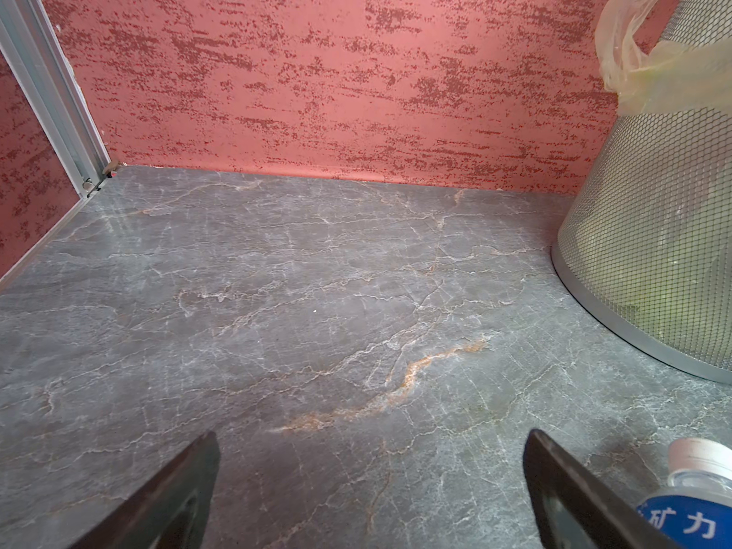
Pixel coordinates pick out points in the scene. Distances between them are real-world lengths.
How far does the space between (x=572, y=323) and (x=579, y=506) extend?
10.01 inches

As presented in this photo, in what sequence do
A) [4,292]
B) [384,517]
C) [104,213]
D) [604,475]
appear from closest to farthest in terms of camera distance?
[384,517] → [604,475] → [4,292] → [104,213]

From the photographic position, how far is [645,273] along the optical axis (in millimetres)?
245

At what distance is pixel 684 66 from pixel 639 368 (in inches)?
8.21

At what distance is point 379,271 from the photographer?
300mm

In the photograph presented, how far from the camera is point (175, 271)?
27.2 centimetres

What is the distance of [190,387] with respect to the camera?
0.204m

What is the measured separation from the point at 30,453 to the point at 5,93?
0.332 m

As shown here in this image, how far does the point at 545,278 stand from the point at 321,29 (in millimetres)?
345

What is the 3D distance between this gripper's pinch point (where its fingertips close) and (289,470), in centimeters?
10.8

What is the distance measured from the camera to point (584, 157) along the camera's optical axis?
455 millimetres

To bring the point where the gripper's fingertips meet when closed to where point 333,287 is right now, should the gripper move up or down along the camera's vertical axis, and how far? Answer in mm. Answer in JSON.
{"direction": "up", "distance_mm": 39}

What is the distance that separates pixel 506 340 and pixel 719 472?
129 mm

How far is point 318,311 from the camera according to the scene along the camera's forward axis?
258mm

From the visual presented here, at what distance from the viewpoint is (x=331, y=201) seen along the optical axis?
376mm

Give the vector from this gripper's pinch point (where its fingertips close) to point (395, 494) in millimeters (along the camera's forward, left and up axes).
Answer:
(80, -16, -66)

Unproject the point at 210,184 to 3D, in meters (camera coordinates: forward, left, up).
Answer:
(0.370, 0.185, 0.100)

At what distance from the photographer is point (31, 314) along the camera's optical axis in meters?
0.227

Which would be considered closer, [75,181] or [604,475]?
[604,475]

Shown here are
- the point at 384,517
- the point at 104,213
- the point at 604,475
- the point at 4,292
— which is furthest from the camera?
the point at 104,213

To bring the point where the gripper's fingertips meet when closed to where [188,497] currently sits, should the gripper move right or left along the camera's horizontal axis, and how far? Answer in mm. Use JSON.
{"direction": "left", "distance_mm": 46}

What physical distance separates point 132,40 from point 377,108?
0.270 m

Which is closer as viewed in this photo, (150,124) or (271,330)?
(271,330)

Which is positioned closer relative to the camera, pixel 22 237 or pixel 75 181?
pixel 22 237

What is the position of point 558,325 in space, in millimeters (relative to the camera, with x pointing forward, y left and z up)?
(278, -175, -44)

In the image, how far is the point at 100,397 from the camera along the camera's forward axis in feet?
0.633

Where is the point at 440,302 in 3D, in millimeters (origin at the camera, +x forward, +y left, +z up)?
(281, -68, -23)
